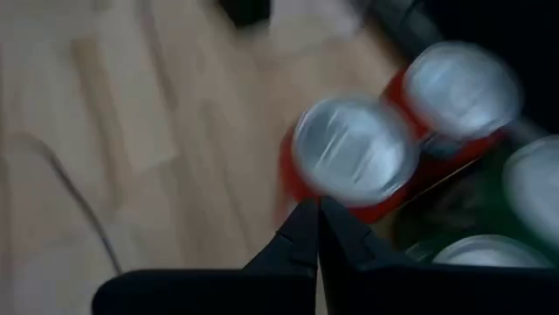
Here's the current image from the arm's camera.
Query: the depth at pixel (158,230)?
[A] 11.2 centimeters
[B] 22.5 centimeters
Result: B
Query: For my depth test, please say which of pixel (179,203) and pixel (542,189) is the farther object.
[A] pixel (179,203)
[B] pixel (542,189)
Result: A
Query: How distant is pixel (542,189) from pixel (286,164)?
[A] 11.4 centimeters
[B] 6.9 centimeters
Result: A
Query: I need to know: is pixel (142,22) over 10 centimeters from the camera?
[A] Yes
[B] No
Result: A
